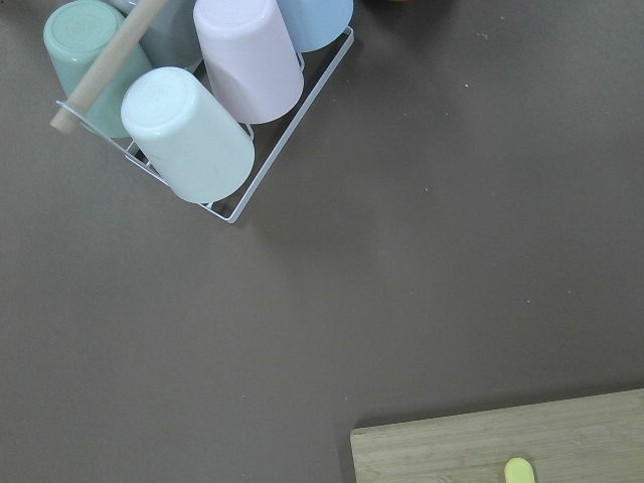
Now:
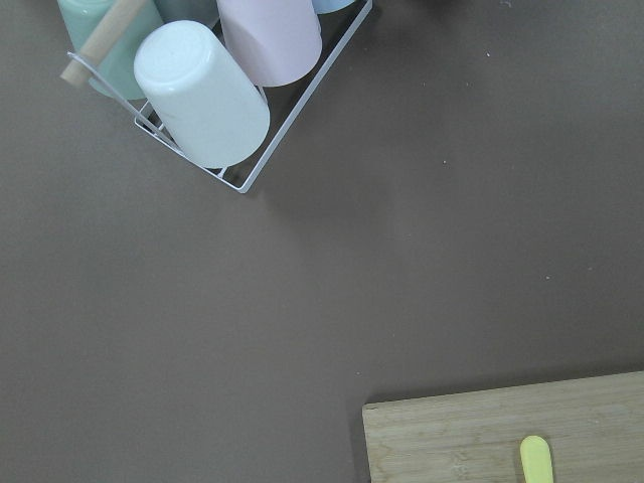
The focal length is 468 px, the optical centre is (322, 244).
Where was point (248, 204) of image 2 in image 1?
[236, 234]
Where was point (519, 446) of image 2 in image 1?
[504, 468]
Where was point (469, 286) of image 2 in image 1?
[452, 310]
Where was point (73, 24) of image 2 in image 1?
[63, 71]
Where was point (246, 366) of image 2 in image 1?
[236, 394]
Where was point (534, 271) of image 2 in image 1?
[515, 295]
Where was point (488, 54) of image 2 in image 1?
[466, 85]
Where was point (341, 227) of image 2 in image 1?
[327, 255]
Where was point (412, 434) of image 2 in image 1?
[399, 458]
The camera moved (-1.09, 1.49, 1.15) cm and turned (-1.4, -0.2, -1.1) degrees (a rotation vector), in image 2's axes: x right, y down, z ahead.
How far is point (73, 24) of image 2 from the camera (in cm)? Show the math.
Same point in image 1: (63, 71)
Lens distortion: small
With the camera's turn undone = (63, 71) rotated by (1.4, 0.2, 1.1) degrees = (66, 53)
Shift in y = 53 - 24 = 29 px
Pixels from centre = 53 - 244 = -191 px
Depth = (focal length * move down - pixels from centre * move ahead) / shift = (468 * 1.49 - (-191) * 1.15) / 29 = (697.32 - (-219.65)) / 29 = 916.97 / 29 = 31.6 cm
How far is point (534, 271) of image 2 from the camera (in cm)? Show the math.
Same point in image 1: (515, 295)
Lens distortion: small
With the camera's turn undone = (515, 295) rotated by (1.4, 0.2, 1.1) degrees = (516, 287)
Shift in x = 516 - 534 = -18 px
Pixels from centre = 516 - 322 = 194 px
Depth = (focal length * move right - pixels from centre * move ahead) / shift = (468 * (-1.09) - 194 * 1.15) / (-18) = (-510.12 - 223.1) / (-18) = -733.22 / (-18) = 40.7 cm
